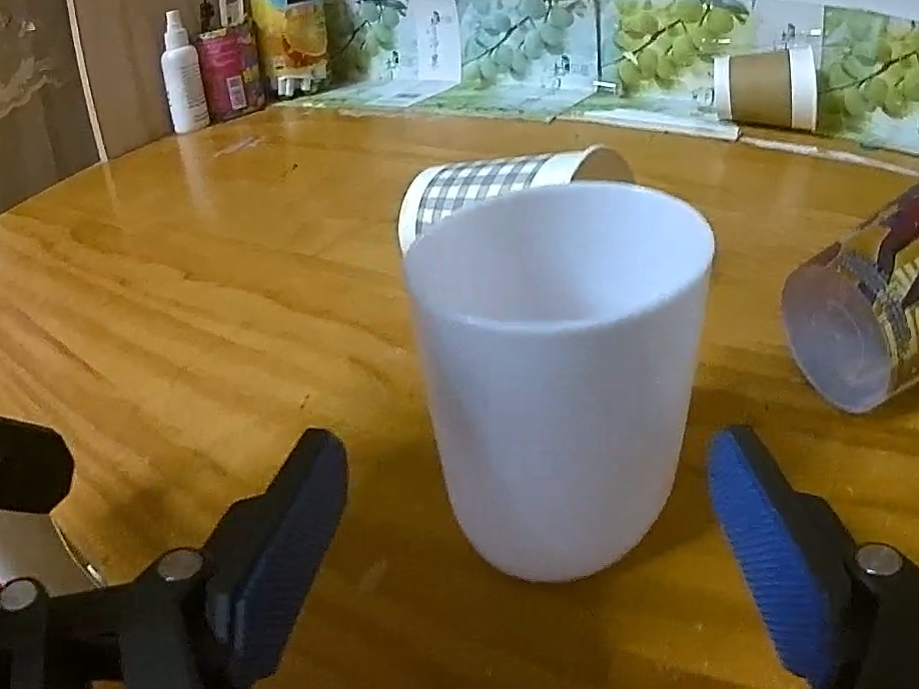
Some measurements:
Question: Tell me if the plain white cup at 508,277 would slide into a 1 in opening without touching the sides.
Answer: no

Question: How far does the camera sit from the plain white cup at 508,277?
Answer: 6 in

